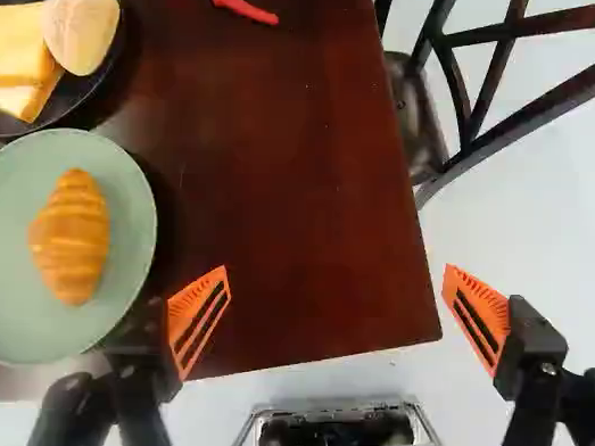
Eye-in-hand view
(1) Along whichever side is longest, how long is the croissant at (69, 230) in cm?
Solution: Maybe 12.0 centimetres.
